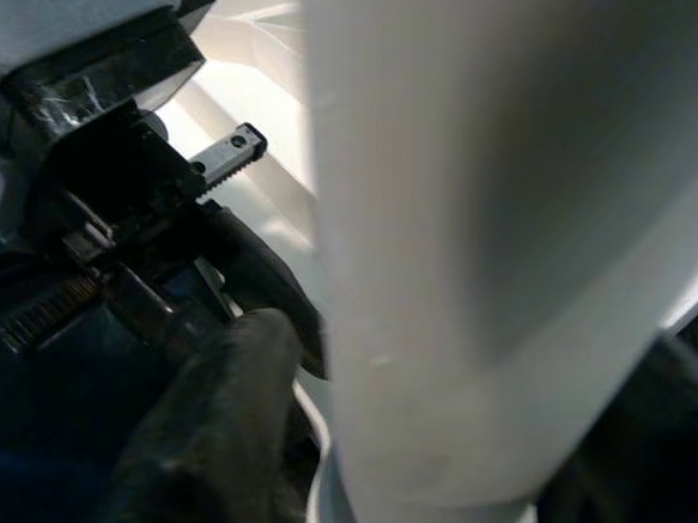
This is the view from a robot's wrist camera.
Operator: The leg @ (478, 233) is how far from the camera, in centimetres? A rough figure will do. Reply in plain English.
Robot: In this image, the depth of the leg @ (478, 233) is roughly 6 cm.
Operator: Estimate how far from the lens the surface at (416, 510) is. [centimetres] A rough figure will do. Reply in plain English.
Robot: In this image, the depth of the surface at (416, 510) is roughly 7 cm.
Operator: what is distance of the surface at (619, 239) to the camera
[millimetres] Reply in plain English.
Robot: The camera is separated from the surface at (619, 239) by 62 mm.
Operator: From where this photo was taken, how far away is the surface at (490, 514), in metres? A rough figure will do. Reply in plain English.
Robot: The surface at (490, 514) lies at roughly 0.07 m from the camera.
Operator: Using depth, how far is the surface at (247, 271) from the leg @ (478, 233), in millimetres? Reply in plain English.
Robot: The surface at (247, 271) and the leg @ (478, 233) sit about 95 mm from each other.
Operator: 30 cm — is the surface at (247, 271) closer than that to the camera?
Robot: yep
